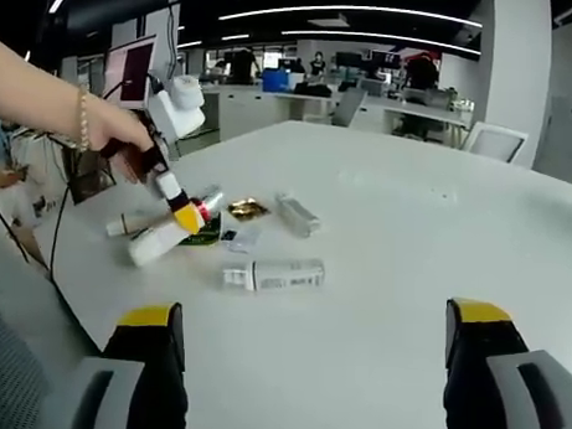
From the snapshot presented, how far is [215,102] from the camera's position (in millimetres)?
3509

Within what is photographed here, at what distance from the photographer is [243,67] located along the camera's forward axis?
4.145 m

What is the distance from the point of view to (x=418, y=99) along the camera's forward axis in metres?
3.145

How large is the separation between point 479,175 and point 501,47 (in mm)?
2258

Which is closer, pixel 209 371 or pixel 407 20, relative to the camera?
pixel 209 371

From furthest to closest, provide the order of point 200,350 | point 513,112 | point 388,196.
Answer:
1. point 513,112
2. point 388,196
3. point 200,350

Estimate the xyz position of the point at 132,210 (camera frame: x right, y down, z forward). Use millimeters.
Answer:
(-310, -2, 464)

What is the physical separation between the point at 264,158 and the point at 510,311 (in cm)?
67.6

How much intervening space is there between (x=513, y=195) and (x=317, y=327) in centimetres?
70.1

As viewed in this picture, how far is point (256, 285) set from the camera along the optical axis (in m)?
0.299

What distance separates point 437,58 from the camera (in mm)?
4322

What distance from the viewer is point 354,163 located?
0.718m

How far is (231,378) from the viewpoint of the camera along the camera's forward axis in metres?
0.207

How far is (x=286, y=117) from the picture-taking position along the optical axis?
2829 millimetres

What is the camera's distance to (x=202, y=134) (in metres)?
3.721

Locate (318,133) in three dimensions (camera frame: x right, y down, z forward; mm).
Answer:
(128, -329, 1024)

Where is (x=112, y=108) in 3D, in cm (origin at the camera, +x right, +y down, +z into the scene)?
(-21.5, -12.0, 24.8)

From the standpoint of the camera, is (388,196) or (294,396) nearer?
(294,396)

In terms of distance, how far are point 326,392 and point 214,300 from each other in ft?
0.538

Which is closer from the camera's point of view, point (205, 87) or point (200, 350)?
point (200, 350)

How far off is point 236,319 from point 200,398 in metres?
0.103

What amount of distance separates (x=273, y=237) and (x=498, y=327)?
35.4cm

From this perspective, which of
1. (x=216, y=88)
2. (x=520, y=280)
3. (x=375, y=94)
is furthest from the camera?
(x=375, y=94)
